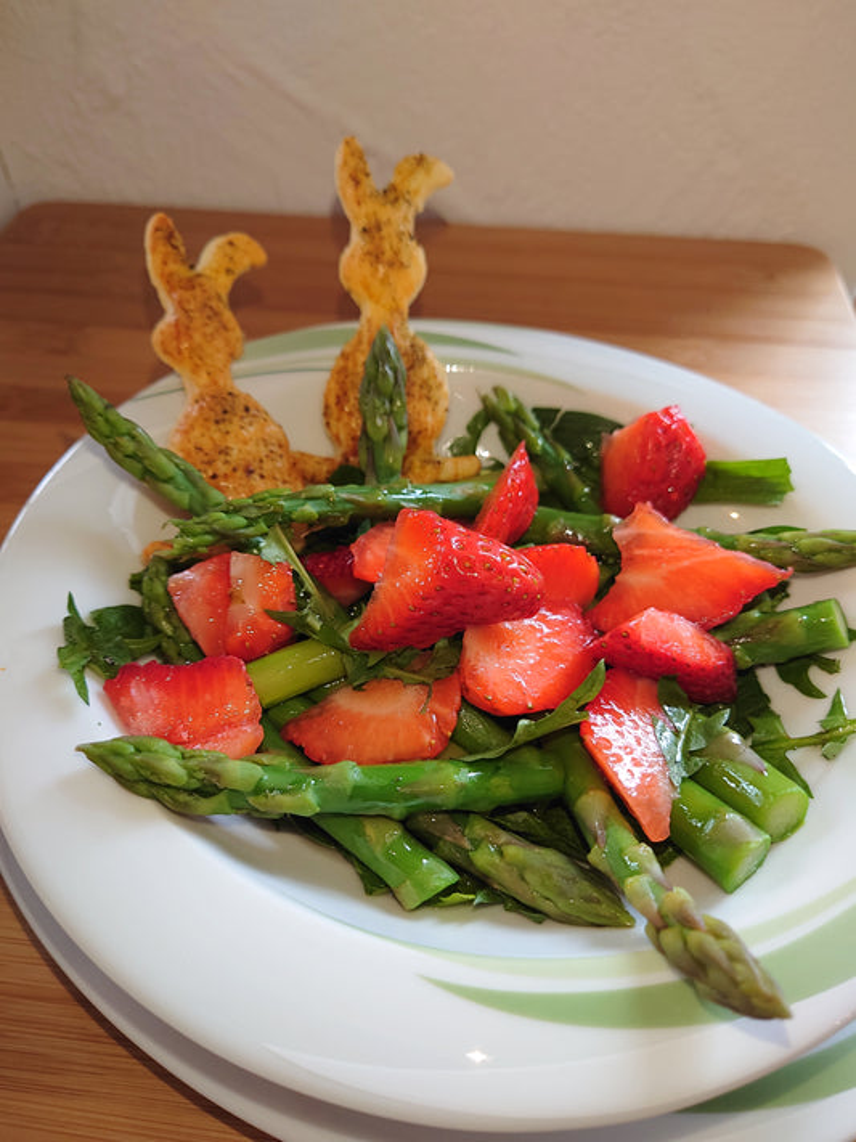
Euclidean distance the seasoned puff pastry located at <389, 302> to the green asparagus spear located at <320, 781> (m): 0.151
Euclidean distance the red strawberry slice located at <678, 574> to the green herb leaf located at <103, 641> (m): 0.133
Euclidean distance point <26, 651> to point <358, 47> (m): 0.250
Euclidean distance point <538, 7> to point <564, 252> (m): 0.087
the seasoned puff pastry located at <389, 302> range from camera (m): 0.401
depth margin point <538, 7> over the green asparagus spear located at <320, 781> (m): 0.158
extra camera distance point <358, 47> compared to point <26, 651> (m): 0.151
